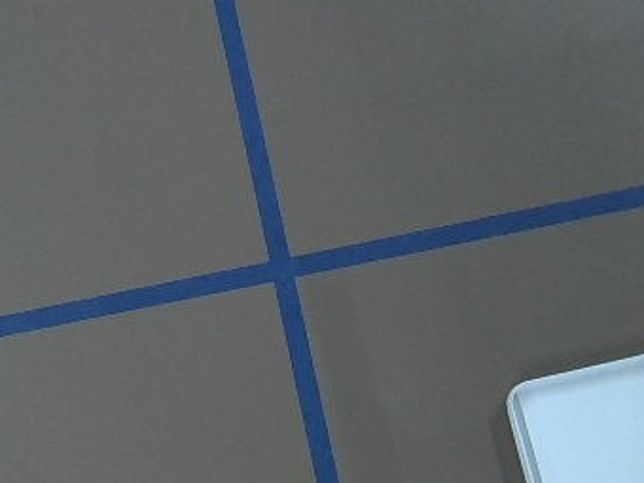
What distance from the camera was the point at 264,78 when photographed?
441mm

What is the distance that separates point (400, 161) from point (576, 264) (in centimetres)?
9.5

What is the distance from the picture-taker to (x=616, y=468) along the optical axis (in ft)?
1.316

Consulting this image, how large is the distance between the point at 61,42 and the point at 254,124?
0.105 metres

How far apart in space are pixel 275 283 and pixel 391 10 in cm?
14.9

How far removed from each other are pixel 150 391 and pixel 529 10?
262 millimetres

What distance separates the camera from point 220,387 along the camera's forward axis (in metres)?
0.401

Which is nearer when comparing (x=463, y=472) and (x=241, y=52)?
(x=463, y=472)

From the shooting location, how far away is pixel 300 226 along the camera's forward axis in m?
0.423

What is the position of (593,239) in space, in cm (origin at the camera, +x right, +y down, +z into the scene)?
(12.6, 0.0, 43.1)

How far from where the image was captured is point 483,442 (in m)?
0.402

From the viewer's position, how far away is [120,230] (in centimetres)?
41.7

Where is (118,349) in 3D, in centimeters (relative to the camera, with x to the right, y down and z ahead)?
(-9.5, 5.0, 40.2)

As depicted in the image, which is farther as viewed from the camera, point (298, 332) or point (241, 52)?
point (241, 52)

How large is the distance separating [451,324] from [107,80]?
0.671ft

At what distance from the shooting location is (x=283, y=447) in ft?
1.297

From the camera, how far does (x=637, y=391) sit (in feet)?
1.347

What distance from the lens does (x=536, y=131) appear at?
0.443 metres

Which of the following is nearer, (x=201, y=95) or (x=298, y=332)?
(x=298, y=332)

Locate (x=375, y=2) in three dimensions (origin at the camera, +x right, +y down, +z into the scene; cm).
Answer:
(2.6, -11.7, 45.5)

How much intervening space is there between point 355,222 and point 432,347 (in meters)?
0.069
